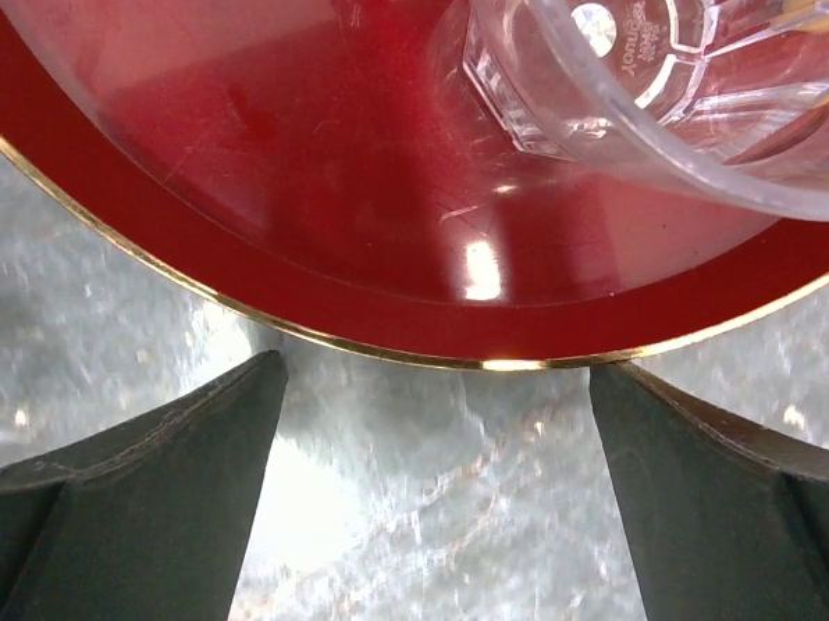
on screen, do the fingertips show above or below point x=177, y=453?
Above.
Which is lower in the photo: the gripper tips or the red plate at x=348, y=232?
The gripper tips.
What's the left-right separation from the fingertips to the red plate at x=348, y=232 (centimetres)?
Left: 2.0 centimetres.
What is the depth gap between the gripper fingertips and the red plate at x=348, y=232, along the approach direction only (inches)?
0.5 inches.
